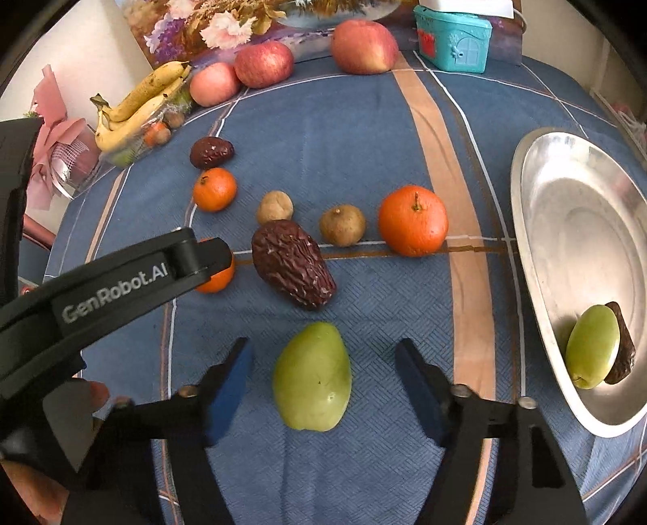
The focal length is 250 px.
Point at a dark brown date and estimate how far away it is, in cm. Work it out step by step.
Location: (288, 259)
Edge pixels: (257, 230), (329, 299)
Size in pixels = sqrt((329 - 257)^2 + (299 - 230)^2) = 100 px
True size ≈ 5.4 cm
Distance from the camera = focal length * true size / size in pixels = 250 * 5.4 / 100 = 13.5 cm
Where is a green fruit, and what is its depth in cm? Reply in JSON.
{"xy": [311, 381], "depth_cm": 9.6}
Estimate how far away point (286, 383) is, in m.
0.10
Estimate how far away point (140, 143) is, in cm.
24.4
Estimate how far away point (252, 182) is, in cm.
18.1
